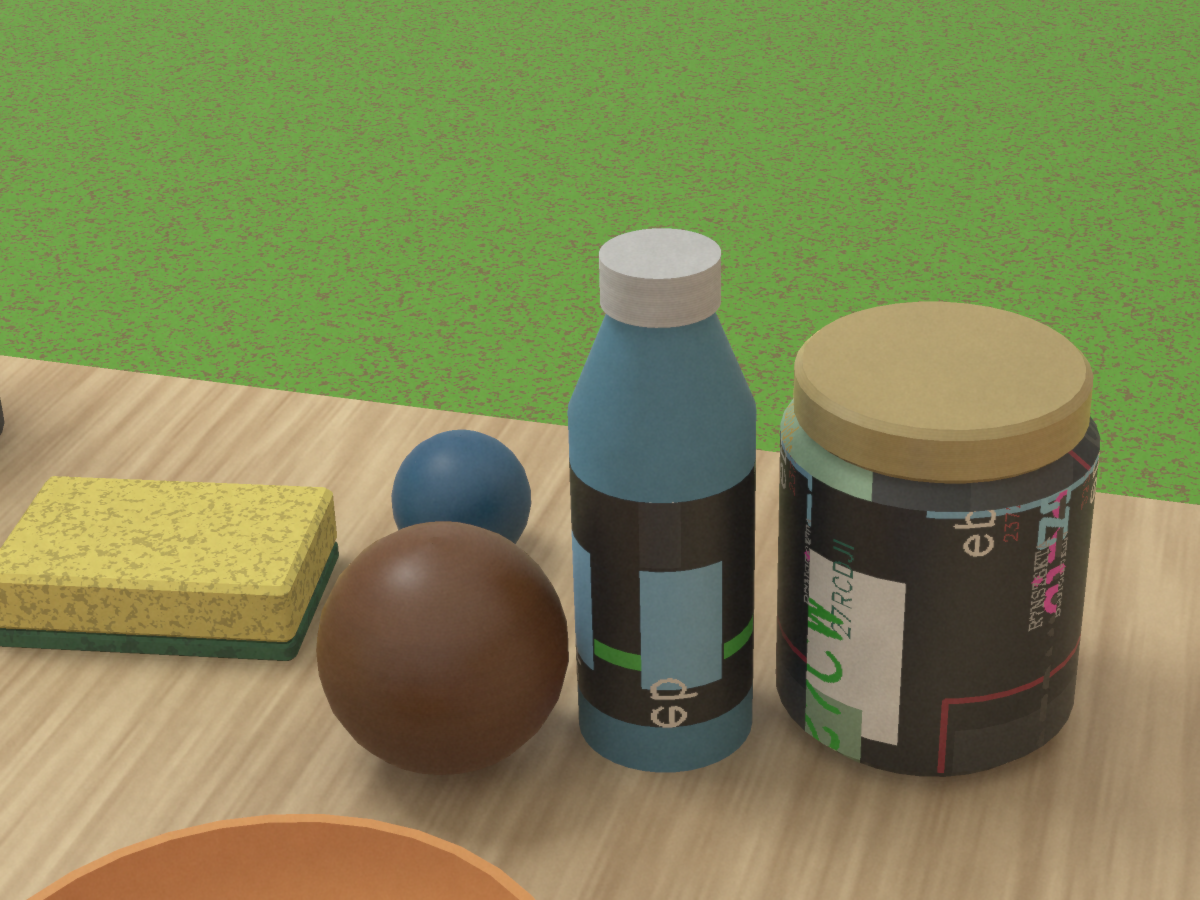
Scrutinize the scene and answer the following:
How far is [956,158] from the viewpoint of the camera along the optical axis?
2805 millimetres

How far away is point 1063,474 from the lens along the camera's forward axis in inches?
21.07

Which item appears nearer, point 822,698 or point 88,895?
point 88,895

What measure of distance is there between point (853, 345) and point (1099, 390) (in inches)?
68.51

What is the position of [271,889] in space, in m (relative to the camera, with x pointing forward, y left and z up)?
(0.510, 0.078, -0.104)

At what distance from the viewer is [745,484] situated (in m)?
0.547

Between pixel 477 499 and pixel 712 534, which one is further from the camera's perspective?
pixel 477 499

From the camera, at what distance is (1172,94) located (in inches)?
117.72

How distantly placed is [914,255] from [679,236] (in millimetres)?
2046

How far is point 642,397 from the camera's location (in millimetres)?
527

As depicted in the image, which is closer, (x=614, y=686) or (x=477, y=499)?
(x=614, y=686)

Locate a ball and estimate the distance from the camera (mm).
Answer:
[442, 648], 539 mm

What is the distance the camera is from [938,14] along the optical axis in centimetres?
331.7

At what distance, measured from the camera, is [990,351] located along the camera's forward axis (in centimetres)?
55.6

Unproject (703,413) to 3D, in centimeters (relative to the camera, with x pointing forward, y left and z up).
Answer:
(53.0, -2.5, 0.9)

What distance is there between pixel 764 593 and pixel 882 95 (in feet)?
8.033

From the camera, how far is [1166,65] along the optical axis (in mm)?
3093

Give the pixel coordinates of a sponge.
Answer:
[167, 568]

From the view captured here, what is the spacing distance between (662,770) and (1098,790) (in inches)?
4.51
